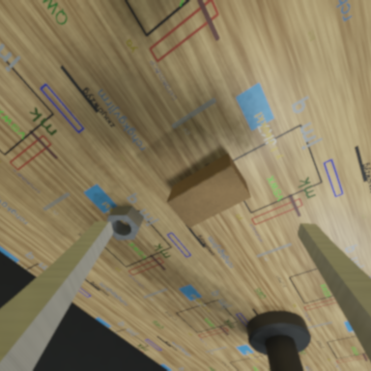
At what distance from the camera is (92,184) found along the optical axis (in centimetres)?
20.8

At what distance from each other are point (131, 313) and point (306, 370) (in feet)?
1.124

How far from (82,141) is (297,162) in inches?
7.73

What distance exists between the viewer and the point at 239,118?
158 mm

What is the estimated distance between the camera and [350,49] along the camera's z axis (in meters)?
0.126

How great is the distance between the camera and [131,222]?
20.2cm

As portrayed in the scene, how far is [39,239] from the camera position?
0.840ft

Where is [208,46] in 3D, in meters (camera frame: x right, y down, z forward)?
(0.017, -0.100, 0.139)

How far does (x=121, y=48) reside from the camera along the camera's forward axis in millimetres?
148

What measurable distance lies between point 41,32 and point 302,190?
24.8 centimetres

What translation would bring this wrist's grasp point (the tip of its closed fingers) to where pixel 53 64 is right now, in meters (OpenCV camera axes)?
(-0.111, -0.115, 0.060)

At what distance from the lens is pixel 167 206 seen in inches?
8.20

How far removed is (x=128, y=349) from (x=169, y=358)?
30.1 centimetres

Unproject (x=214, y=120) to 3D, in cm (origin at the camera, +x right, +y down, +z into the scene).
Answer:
(2.6, -5.5, 16.1)

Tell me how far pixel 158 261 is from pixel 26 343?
200 millimetres

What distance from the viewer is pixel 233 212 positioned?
201mm

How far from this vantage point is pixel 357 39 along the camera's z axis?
123 millimetres

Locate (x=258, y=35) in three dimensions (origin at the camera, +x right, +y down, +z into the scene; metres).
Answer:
(0.051, -0.104, 0.131)

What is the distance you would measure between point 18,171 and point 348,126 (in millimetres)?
308
